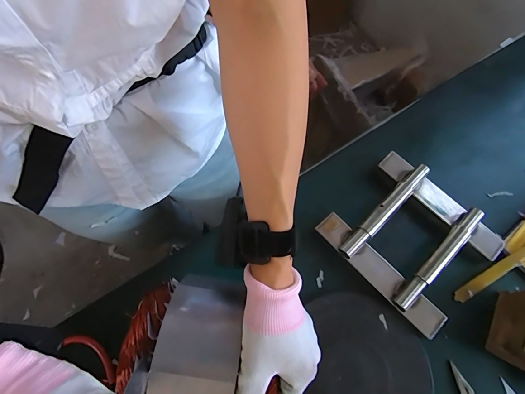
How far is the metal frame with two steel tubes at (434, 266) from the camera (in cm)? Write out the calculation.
Endpoints: (328, 214), (443, 325)
Actual size ≈ 21.7 cm
Size in the image = √((443 − 328)² + (325 − 214)²) = 160 px
Focal length ≈ 330 px
Distance = focal length × actual size / size in the image = 330 × 21.7 / 160 = 44.8 cm
